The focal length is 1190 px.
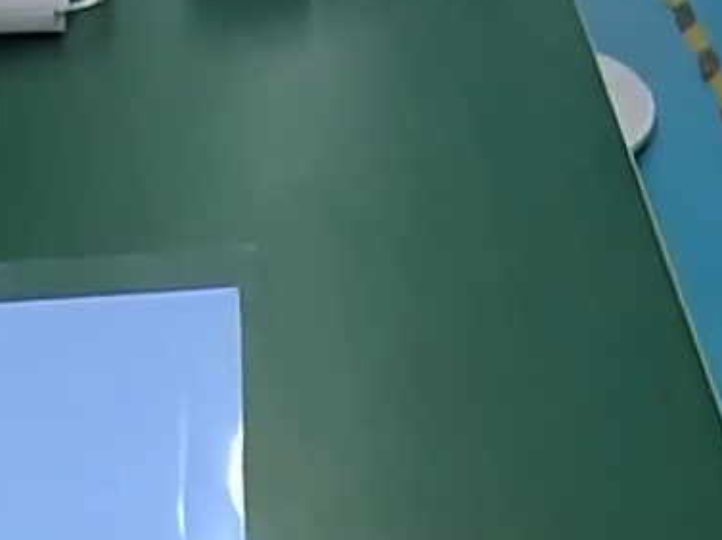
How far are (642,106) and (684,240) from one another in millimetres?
362

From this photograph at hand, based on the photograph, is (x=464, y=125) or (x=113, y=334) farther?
(x=464, y=125)

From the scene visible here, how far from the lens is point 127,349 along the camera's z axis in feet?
1.521

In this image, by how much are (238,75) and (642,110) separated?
3.855 feet

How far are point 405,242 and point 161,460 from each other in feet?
0.975

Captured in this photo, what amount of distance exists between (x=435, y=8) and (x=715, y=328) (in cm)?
143.9

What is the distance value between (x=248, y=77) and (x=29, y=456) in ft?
0.899

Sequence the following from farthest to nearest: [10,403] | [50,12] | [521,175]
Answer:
[521,175], [50,12], [10,403]

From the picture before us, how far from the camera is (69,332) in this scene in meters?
0.468

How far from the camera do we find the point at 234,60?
65.0 cm

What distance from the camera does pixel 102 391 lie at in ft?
1.504

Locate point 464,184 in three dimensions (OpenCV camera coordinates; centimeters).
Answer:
(6.3, -5.1, 71.3)

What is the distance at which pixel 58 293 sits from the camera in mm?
473

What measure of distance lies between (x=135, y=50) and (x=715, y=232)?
1553 millimetres

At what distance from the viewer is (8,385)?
456mm

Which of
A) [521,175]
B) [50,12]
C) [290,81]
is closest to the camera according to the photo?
[50,12]

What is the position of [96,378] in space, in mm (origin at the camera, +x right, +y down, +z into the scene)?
(-100, 41, 459)

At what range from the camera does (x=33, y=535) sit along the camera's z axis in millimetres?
454

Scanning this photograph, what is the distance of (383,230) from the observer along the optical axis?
705 mm

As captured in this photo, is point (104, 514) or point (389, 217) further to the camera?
point (389, 217)

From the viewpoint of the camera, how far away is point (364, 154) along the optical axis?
68.7cm

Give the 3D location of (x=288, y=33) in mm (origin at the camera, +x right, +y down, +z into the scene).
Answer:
(-40, -131, 661)

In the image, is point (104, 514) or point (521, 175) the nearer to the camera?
point (104, 514)
